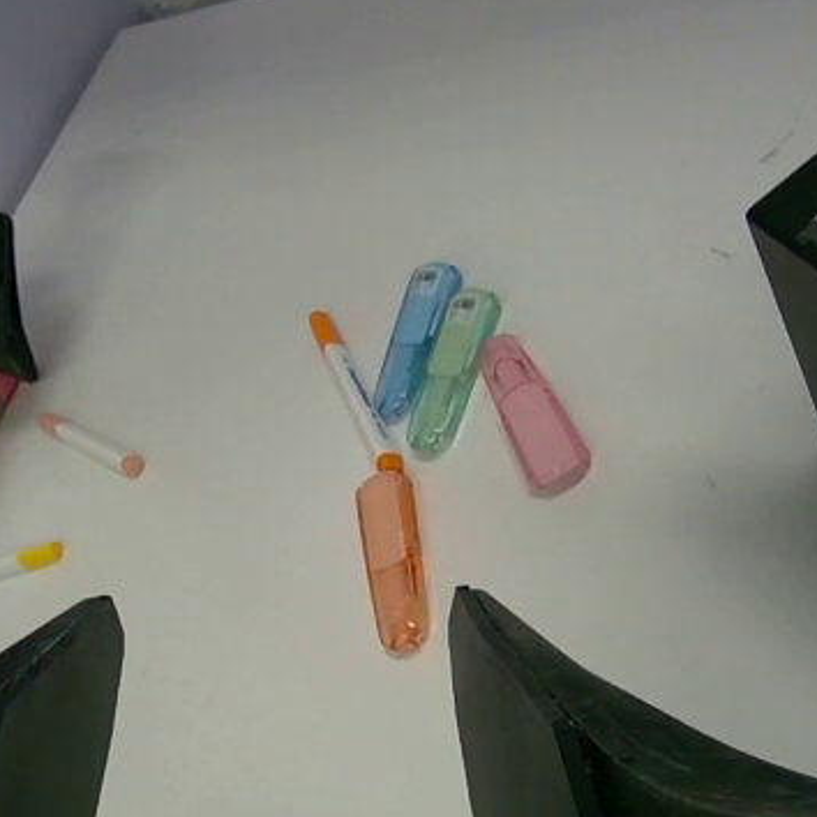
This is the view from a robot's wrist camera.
**Question:** Suppose the orange cap at column 324, row 326 gets packed so it sits right over the yellow cap at column 38, row 557. In the photo, does the orange cap at column 324, row 326 move left or right?
**Answer:** Left.

**Question:** Would a small leftward shift of the gripper, as seen by the wrist camera, take it away from or toward the yellow cap at column 38, row 557?
**Answer:** Toward.

